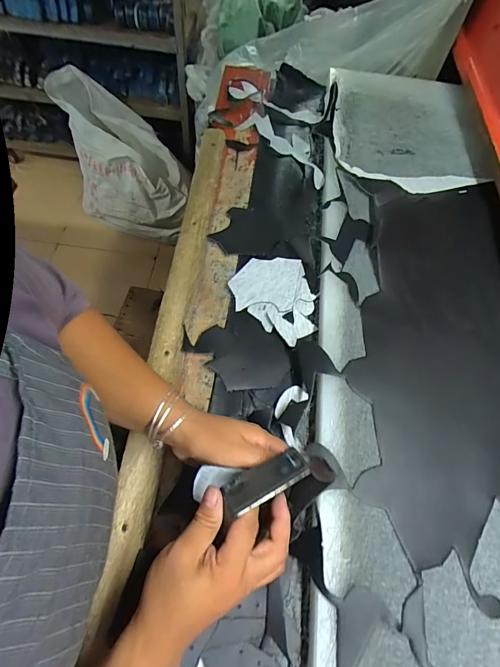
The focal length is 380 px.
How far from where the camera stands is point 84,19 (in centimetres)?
127.7

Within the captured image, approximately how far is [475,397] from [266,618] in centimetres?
36.9

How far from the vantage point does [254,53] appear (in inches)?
35.56

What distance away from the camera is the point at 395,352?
528 millimetres

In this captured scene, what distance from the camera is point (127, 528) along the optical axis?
39.0 centimetres

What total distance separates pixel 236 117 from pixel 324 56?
32.9cm

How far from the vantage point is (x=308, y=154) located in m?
0.759

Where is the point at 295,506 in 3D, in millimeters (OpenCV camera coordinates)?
(44, 170, 369)

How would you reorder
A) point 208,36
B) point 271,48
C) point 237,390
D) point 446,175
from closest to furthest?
point 237,390 < point 446,175 < point 271,48 < point 208,36

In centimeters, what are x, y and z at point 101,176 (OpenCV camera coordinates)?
(-56.0, -59.4, 142.3)

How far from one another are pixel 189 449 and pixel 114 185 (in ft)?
4.475

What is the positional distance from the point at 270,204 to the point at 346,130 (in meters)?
0.248

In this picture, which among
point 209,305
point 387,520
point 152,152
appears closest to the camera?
point 387,520

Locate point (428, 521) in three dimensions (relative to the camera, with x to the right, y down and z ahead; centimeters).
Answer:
(20.5, 21.5, 43.2)

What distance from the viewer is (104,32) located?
1262mm

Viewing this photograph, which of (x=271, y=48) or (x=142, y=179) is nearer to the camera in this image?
(x=271, y=48)

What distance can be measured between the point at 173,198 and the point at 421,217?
1137 millimetres

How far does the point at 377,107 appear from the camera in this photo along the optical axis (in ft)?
2.624

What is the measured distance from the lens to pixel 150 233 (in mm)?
1730

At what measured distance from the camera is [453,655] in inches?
14.67

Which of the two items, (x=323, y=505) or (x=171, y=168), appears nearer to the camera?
(x=323, y=505)

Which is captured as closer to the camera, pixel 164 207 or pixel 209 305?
pixel 209 305

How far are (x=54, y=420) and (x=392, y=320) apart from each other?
45.8 centimetres
